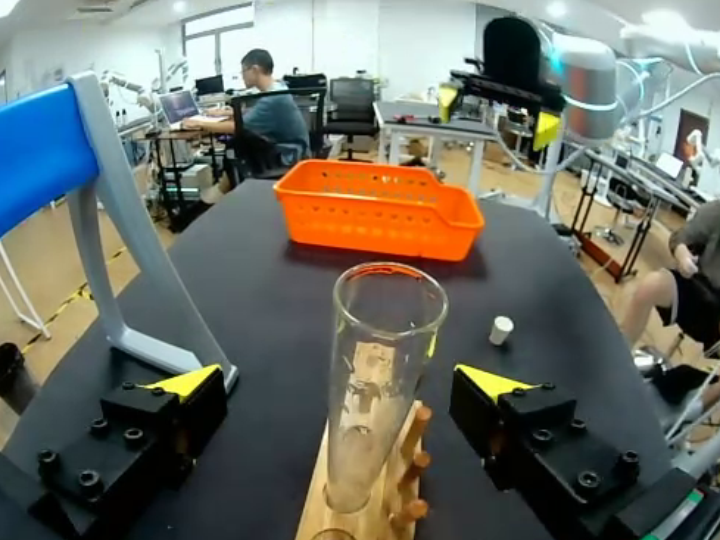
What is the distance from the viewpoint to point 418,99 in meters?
3.18

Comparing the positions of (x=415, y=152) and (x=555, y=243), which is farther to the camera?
(x=415, y=152)

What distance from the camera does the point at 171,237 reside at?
1914mm

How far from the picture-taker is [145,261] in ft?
0.58

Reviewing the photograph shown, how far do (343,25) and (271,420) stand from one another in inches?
210.70

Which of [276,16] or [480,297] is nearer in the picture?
[480,297]

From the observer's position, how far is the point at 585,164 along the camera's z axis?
3691 mm

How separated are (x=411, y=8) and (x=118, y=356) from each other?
5.45m

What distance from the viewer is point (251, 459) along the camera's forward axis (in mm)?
201

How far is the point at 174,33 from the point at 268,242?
6728 millimetres

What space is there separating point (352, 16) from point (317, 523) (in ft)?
17.90

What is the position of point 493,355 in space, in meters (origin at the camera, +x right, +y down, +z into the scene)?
(0.142, 0.091, 0.302)

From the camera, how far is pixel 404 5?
3546 mm

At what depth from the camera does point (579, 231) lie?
208.5 centimetres

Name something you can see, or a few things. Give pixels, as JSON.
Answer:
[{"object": "glass test tube", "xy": [380, 359]}]

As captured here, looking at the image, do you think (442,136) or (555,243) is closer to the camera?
(555,243)

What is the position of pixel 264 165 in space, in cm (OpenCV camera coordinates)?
(-44.5, -49.1, 136.3)

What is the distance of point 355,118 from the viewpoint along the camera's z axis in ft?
9.86
